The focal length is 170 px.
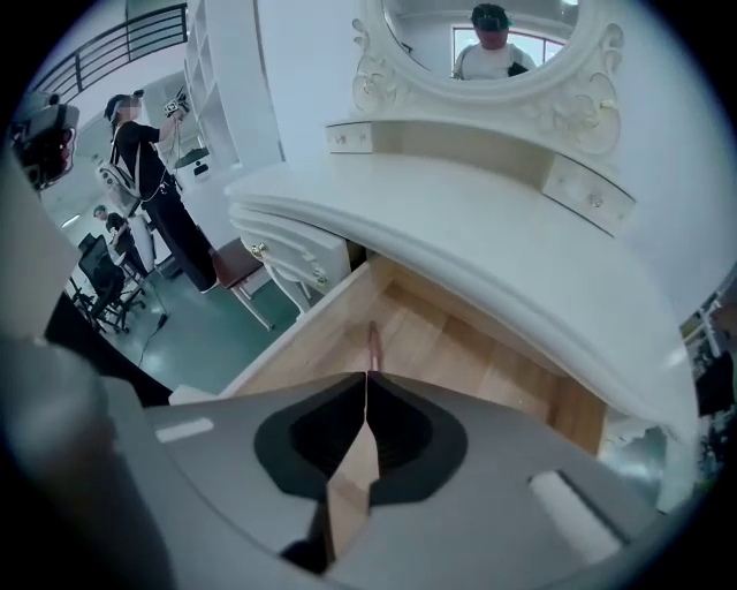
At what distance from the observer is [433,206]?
175 mm

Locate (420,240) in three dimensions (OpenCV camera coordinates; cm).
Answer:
(4.3, -4.3, 13.9)

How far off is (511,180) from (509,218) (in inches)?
8.80

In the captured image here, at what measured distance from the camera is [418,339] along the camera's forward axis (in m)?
0.23

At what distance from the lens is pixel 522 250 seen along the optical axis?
0.13m

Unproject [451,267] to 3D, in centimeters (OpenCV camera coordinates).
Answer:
(6.3, -1.8, 12.5)

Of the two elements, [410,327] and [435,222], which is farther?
[410,327]

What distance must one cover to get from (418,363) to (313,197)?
0.847ft

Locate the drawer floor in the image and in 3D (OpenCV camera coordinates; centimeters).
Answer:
[461,345], at (12.8, 7.3, 21.9)

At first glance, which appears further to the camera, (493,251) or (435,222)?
(435,222)

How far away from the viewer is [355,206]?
0.18 metres

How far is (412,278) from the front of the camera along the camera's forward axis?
256 millimetres

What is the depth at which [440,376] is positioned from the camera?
19.8 cm

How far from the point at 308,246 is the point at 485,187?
0.29 m

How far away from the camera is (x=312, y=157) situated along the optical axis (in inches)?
17.59

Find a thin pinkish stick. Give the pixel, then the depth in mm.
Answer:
(373, 342), 228 mm

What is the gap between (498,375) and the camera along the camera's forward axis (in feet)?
0.60

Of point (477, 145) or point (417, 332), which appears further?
point (477, 145)

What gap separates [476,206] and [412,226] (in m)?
0.10
